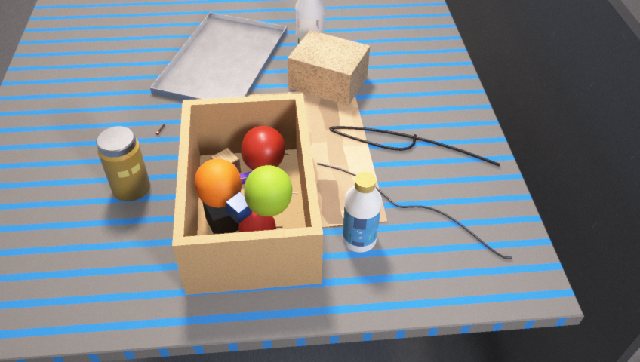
How far does the camera sit from the box seen at (x=328, y=67)? I need it in centimeters. A rough figure will do. About 113 centimeters.
Kindly provide the distance between the tray seen at (x=220, y=59) and the box seen at (x=328, y=67). I need it in centimeters. A rough figure will do. About 27 centimeters.
Determine the distance from the spot at pixel (x=248, y=37) to the bottle seen at (x=361, y=213). I need it in centimeters. A rough figure will do. About 62 centimeters.
